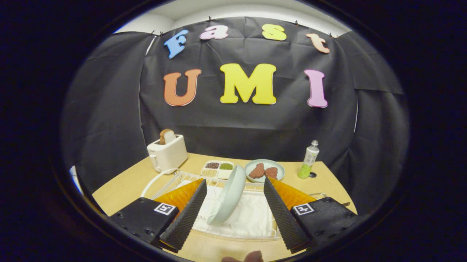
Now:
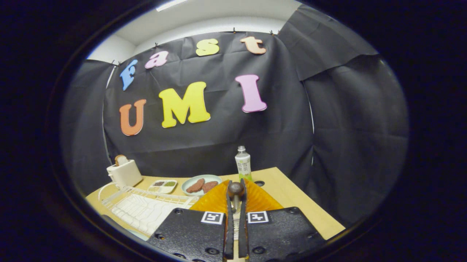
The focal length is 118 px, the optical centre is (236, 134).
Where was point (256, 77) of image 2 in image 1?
[322, 75]
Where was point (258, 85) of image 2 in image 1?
[323, 83]
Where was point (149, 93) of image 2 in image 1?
[205, 65]
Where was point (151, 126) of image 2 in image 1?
[205, 99]
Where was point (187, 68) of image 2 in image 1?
[253, 48]
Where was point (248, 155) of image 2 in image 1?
[318, 150]
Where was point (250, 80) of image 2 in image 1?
[317, 77]
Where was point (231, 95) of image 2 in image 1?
[298, 86]
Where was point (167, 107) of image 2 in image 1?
[229, 82]
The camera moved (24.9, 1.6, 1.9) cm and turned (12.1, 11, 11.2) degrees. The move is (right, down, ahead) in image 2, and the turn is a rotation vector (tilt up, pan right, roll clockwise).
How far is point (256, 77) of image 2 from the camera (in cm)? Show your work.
In image 1: (322, 75)
Lens distortion: too large to triangulate
Estimated depth ~ 74.0 cm
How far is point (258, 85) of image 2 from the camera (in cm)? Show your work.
In image 1: (323, 83)
Lens distortion: too large to triangulate
Estimated depth ~ 74.2 cm
